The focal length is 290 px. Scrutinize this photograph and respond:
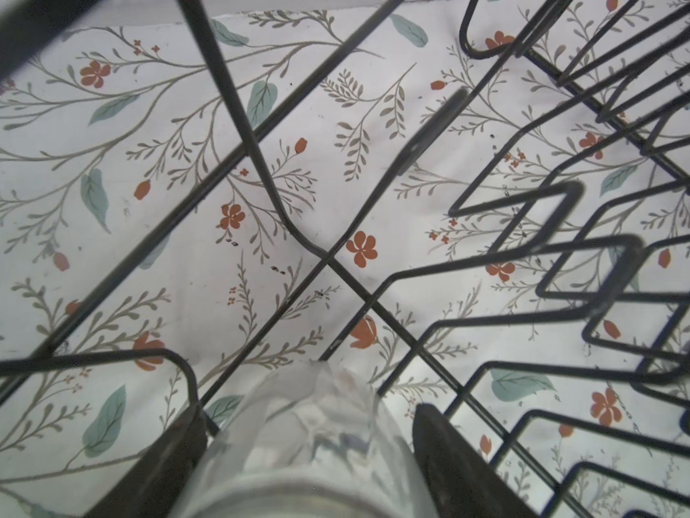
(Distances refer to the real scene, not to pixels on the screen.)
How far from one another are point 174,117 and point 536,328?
0.677ft

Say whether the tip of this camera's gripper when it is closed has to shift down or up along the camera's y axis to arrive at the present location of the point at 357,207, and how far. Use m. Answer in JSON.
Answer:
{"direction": "up", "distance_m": 0.074}

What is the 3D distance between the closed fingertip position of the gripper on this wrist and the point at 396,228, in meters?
0.089

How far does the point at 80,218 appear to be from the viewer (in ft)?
0.430

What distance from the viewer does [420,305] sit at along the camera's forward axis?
0.469ft

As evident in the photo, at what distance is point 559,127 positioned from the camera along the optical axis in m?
0.164

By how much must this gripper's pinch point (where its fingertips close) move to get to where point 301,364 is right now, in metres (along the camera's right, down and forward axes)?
(-0.011, -0.005, 0.034)

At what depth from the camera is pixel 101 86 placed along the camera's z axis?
141 millimetres

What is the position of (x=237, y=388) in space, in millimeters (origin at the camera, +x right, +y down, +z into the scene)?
(-50, 56, 130)

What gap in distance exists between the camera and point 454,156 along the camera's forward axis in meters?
0.156

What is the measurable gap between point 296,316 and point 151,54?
15.5cm

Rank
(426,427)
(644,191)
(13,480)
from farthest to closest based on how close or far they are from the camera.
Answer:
(644,191)
(13,480)
(426,427)

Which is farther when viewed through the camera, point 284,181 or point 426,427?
point 284,181

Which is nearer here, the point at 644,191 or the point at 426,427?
the point at 426,427

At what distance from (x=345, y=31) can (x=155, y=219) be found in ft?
0.459

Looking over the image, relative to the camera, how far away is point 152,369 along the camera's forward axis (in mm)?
126

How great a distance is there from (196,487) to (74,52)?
209mm

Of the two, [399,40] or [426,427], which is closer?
[426,427]

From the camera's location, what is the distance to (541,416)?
142 millimetres

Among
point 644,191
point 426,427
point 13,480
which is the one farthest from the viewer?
point 644,191

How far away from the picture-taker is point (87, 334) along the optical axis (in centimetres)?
12.5

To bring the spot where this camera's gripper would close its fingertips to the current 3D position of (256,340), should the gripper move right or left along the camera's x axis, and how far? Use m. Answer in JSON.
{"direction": "left", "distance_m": 0.033}

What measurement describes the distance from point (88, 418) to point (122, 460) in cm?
2.4

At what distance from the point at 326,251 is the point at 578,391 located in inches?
5.18

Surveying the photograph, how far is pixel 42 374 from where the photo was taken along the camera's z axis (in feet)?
0.394

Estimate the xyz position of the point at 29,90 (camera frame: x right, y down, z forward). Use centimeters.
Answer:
(-16.8, -8.4, 13.7)

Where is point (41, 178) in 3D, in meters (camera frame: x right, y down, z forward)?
(-0.154, -0.038, 0.131)
